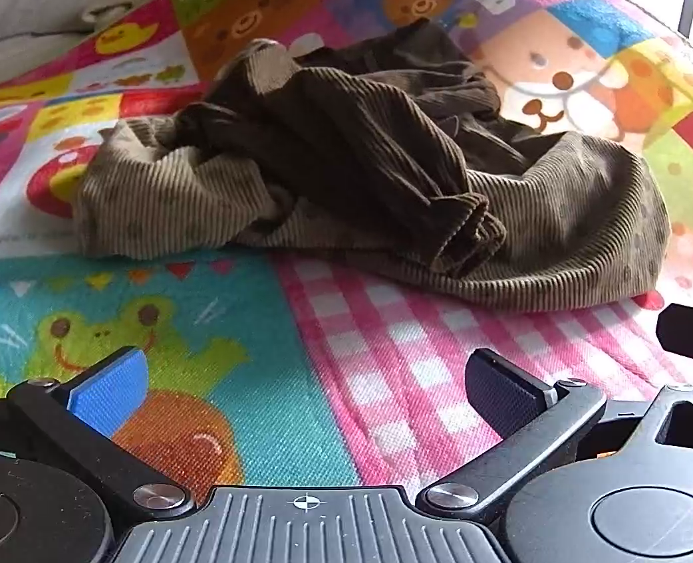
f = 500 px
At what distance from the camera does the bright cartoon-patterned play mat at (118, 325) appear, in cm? The camera sees the bright cartoon-patterned play mat at (118, 325) at a depth of 21.9 centimeters.
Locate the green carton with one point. I don't see a green carton.
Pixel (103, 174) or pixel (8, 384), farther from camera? When pixel (103, 174) and pixel (8, 384) are compared by camera distance, the farther is pixel (103, 174).
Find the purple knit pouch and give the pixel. I can't tell, because I don't see any purple knit pouch.
